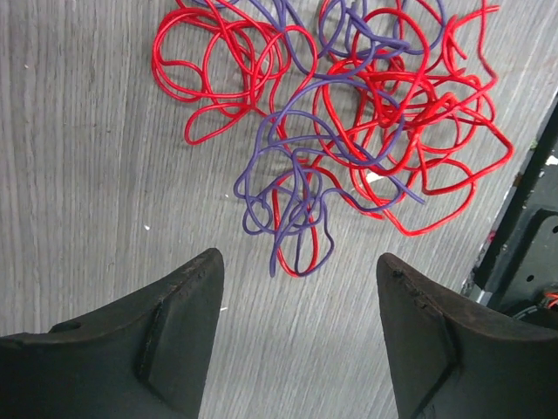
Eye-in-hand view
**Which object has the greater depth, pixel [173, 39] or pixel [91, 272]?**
Pixel [91, 272] is further.

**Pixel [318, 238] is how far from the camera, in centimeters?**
Approximately 22.7 centimeters.

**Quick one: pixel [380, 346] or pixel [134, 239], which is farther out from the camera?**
It would be pixel [380, 346].

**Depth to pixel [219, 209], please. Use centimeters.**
Approximately 20.9 centimeters.

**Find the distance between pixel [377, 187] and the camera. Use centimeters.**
The camera is 22.0 centimeters from pixel [377, 187].

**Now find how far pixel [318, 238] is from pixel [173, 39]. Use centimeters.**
About 13.0 centimeters apart.

